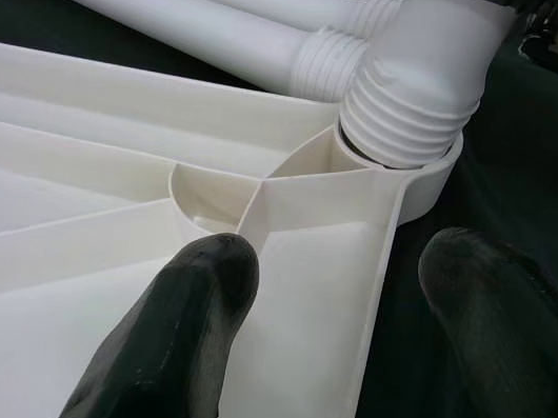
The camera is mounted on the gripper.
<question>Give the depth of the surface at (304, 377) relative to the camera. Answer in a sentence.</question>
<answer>From where the picture was taken, the surface at (304, 377) is about 15.2 centimeters away.</answer>
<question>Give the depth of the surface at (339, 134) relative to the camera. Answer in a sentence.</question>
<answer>From where the picture was taken, the surface at (339, 134) is about 20.6 centimeters away.</answer>
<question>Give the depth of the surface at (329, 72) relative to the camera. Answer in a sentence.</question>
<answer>From where the picture was taken, the surface at (329, 72) is about 24.5 centimeters away.</answer>
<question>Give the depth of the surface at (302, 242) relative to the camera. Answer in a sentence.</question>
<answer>From where the picture was taken, the surface at (302, 242) is about 19.9 centimeters away.</answer>
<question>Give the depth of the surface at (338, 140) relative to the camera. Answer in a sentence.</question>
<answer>From where the picture was taken, the surface at (338, 140) is about 20.5 centimeters away.</answer>
